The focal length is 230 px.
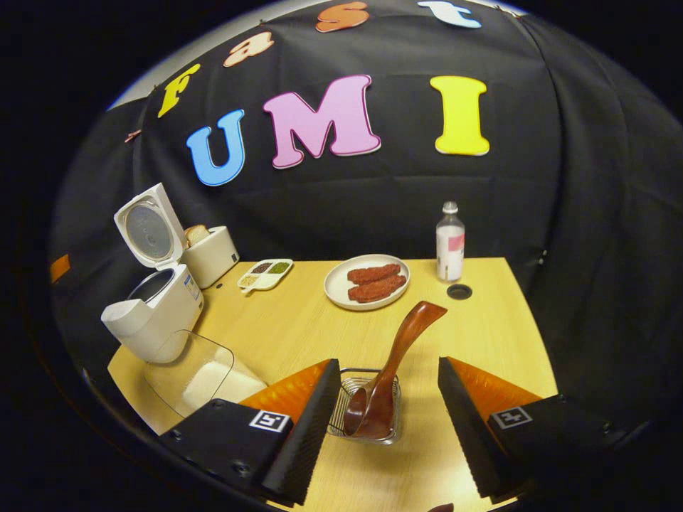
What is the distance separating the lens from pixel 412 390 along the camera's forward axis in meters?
0.253

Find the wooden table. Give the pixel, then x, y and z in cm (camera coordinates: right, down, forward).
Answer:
(486,334), at (23.0, 14.8, 29.6)

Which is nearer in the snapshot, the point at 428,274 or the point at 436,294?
the point at 436,294

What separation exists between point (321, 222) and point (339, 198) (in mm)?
113

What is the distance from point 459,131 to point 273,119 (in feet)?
1.902

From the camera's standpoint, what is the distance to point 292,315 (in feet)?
1.586

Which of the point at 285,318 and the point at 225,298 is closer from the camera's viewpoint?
the point at 285,318

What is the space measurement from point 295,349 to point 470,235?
614 millimetres

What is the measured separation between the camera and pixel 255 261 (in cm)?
89.3

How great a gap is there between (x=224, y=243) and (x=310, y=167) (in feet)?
1.436

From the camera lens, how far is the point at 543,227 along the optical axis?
53.8 centimetres

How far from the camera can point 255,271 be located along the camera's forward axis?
0.710m

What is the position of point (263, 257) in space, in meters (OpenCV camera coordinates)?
(-0.315, 0.007, 0.878)

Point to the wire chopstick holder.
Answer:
[337, 417]

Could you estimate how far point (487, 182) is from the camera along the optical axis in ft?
1.758

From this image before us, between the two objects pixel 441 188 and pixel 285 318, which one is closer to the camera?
pixel 285 318

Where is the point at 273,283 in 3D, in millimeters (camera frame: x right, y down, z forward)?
(-192, 84, 612)

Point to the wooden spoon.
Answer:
(393, 365)

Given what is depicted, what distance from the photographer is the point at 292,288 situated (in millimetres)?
587

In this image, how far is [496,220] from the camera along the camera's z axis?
1.909 feet
